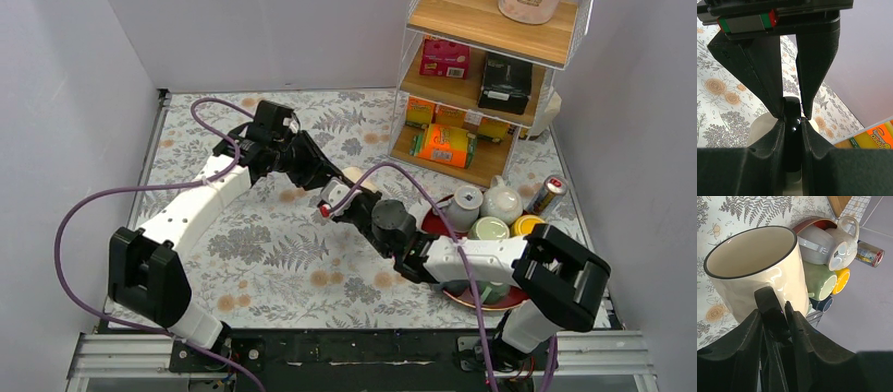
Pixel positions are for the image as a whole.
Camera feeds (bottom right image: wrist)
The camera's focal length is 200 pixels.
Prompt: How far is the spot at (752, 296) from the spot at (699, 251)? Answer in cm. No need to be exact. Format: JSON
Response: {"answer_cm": 18}

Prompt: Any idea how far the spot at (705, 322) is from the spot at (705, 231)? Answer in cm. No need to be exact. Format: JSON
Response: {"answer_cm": 17}

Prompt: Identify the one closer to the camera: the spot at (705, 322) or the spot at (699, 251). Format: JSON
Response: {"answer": "spot at (699, 251)"}

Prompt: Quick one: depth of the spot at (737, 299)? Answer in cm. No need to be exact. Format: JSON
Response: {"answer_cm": 16}

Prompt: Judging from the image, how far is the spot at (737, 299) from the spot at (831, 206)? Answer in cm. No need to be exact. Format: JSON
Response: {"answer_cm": 41}

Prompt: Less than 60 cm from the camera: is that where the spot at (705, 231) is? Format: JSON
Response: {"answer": true}

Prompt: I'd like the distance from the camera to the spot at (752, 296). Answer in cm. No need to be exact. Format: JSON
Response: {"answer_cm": 15}

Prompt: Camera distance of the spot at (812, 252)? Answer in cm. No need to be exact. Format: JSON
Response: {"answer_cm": 41}

